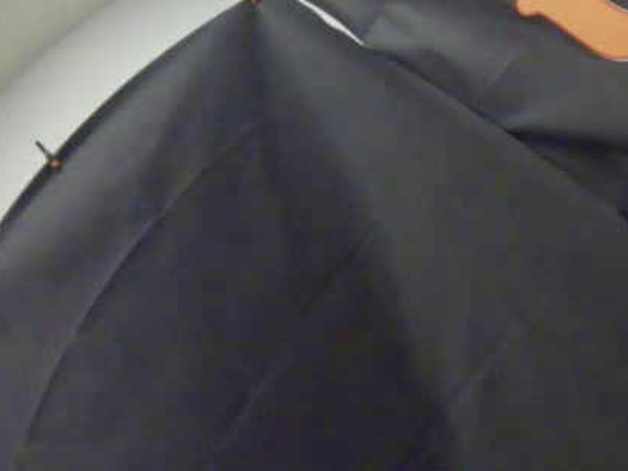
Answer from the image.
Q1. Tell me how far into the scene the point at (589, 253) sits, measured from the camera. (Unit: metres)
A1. About 0.863 m

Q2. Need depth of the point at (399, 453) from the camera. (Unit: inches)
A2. About 32.6 in

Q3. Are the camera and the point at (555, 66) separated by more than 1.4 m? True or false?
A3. False

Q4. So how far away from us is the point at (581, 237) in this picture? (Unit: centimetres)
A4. About 87.7 cm

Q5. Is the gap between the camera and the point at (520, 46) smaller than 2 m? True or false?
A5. True

